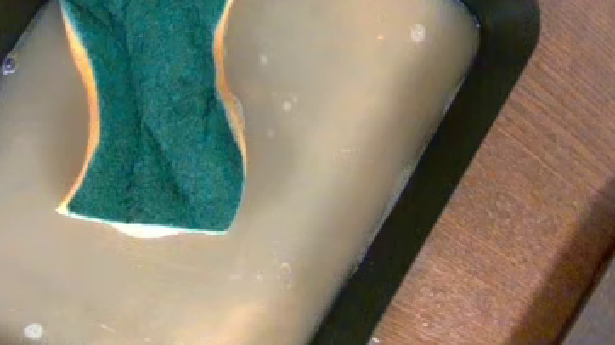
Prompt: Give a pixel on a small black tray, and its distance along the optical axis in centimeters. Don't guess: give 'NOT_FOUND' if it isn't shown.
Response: [423, 208], 25 cm

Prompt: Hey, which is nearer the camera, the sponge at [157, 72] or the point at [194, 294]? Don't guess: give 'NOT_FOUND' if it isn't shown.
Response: the sponge at [157, 72]

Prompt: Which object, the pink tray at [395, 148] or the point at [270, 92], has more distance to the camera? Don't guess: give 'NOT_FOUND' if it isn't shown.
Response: NOT_FOUND

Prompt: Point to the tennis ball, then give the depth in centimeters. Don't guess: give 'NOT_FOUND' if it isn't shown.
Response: NOT_FOUND

